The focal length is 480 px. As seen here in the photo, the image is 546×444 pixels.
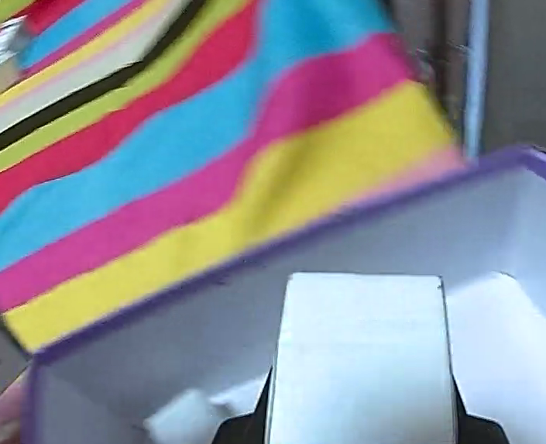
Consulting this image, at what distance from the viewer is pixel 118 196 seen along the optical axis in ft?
0.950

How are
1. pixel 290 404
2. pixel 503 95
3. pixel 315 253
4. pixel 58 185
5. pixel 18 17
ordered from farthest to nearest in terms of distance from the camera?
1. pixel 503 95
2. pixel 18 17
3. pixel 58 185
4. pixel 315 253
5. pixel 290 404

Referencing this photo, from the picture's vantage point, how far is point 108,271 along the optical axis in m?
0.251

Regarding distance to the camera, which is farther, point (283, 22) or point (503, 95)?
point (503, 95)

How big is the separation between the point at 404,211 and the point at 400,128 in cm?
5.0

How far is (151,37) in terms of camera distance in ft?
1.445

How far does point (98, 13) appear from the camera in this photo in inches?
21.63

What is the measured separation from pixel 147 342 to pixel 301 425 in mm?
174

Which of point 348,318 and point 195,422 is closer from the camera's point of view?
point 348,318

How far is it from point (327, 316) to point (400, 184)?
161 millimetres

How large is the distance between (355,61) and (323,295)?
20.9cm

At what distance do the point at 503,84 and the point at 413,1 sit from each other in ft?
0.950

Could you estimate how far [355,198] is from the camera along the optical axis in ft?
0.767

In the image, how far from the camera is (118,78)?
41.7 centimetres

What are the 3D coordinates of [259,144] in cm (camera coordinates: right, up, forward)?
(-0.8, 4.2, 25.5)

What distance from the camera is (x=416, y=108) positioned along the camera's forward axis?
10.07 inches

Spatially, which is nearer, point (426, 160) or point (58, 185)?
point (426, 160)

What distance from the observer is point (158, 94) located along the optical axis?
1.168 ft

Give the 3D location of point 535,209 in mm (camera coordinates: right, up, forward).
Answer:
(147, 9, 241)

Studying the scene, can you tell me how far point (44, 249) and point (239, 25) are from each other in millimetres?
205

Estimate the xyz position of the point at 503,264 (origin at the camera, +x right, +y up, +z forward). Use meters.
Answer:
(0.153, -0.027, 0.292)

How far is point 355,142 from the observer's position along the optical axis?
0.818 feet

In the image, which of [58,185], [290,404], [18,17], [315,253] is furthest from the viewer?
[18,17]
